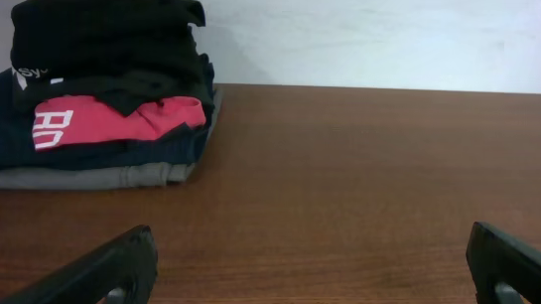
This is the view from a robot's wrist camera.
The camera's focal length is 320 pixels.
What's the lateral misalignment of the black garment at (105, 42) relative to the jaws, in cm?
Left 22.7 cm.
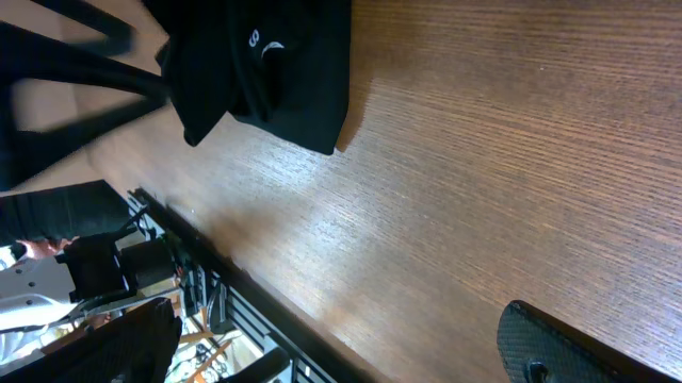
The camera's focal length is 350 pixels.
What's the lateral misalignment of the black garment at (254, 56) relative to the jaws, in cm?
Left 5.7 cm.
